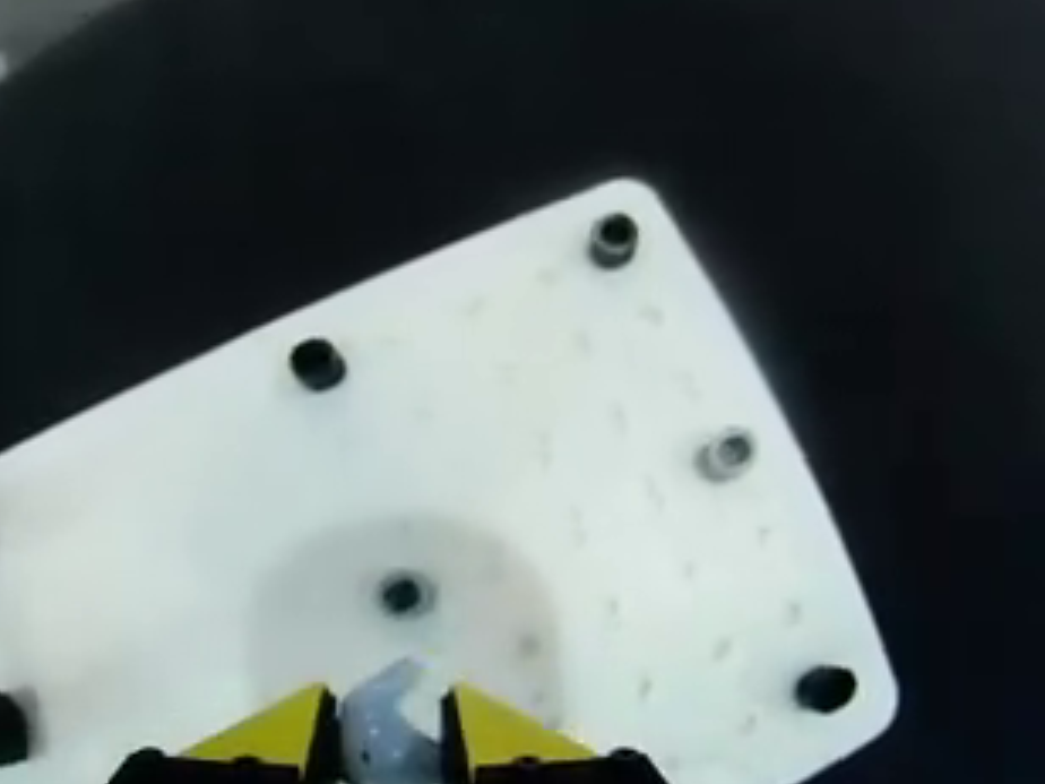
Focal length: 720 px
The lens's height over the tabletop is 0.166 m.
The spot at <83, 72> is 0.000 m above the tabletop.
